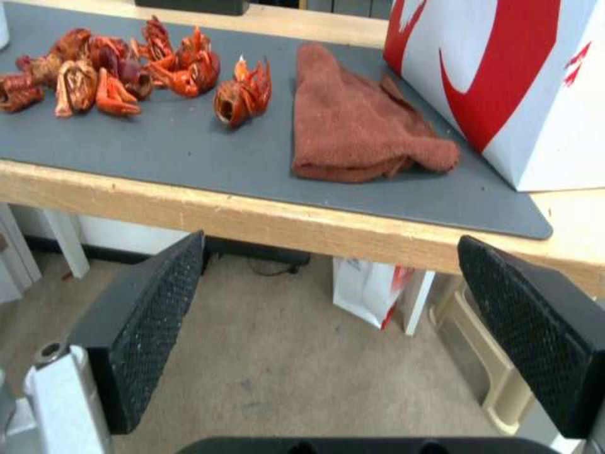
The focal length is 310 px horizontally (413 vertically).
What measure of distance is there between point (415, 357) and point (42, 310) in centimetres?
124.4

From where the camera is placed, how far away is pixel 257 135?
27.6cm

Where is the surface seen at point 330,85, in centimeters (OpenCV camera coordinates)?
(2.7, -10.5, 30.0)

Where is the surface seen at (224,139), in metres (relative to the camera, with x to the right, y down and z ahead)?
(-0.068, -0.058, 0.267)

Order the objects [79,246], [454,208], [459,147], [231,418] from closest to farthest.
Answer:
[454,208]
[459,147]
[231,418]
[79,246]

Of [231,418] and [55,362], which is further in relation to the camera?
[231,418]

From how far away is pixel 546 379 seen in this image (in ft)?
0.263

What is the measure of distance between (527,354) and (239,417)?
2.879 feet

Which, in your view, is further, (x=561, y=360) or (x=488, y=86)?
(x=488, y=86)

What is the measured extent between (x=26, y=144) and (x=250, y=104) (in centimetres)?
17.8

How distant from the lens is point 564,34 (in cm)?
20.8

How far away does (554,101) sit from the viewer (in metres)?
0.217

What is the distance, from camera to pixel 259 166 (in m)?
0.243

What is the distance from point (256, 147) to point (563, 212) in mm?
247

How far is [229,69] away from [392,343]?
2.728ft

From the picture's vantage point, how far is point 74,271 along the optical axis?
1109mm

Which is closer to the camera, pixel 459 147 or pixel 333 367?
pixel 459 147

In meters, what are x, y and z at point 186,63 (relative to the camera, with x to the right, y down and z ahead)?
(-0.137, -0.145, 0.358)

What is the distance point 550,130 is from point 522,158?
0.074 feet

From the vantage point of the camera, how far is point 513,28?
0.243 m

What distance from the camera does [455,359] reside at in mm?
954

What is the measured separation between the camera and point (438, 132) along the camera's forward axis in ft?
1.039

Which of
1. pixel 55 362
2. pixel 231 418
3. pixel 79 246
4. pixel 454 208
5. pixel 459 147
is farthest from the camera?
pixel 79 246
